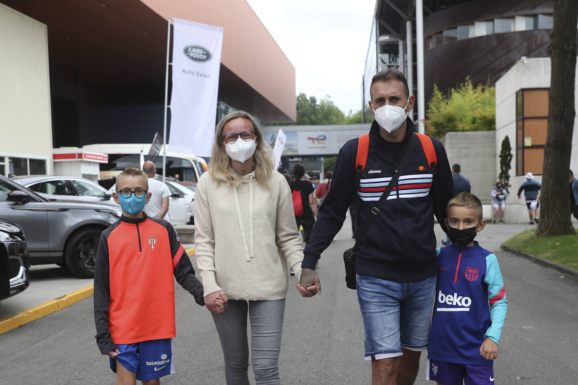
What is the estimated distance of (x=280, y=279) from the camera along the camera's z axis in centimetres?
302

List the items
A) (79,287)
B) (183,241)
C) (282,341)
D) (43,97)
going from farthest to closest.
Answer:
(43,97) → (183,241) → (79,287) → (282,341)

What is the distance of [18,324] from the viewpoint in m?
6.32

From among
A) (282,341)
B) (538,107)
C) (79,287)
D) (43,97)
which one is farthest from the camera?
(538,107)

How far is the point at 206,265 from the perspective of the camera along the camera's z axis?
9.76 ft

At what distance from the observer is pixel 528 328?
574 cm

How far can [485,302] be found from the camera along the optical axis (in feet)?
9.74

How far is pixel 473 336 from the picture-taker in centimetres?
293

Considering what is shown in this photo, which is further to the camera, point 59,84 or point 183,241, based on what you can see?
point 59,84

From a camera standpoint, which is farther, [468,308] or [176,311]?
[176,311]

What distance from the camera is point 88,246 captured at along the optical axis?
9.12 m

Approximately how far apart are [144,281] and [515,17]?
38673mm

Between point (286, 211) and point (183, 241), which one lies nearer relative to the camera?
point (286, 211)

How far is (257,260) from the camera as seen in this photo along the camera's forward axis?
9.77ft

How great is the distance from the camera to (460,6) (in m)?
38.5

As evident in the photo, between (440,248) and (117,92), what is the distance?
40.9 metres

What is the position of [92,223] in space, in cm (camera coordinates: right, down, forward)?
(-335, 53, 905)

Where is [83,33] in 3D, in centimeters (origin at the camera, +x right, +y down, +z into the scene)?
(-979, -759, 2536)

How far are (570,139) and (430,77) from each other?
104ft

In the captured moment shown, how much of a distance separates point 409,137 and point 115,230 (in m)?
1.79

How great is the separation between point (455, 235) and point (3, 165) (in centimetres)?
1628

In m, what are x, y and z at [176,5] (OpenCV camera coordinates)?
(-5.28, -8.79, 24.97)

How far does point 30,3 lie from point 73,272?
16.4 metres
